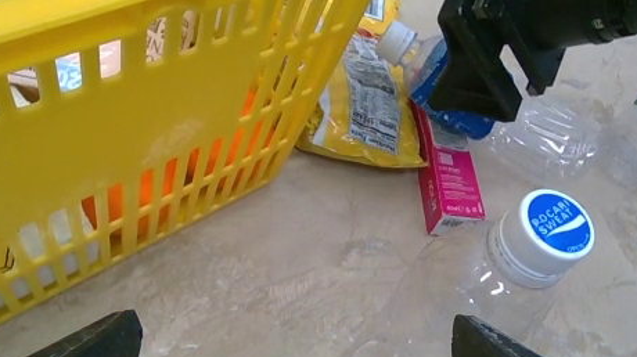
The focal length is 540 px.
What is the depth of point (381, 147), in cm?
44.1
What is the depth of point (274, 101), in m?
0.308
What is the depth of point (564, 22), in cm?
31.5
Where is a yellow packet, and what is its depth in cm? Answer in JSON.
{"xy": [362, 122], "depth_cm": 43.7}
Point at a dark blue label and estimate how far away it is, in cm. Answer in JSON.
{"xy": [558, 222], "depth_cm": 19.1}
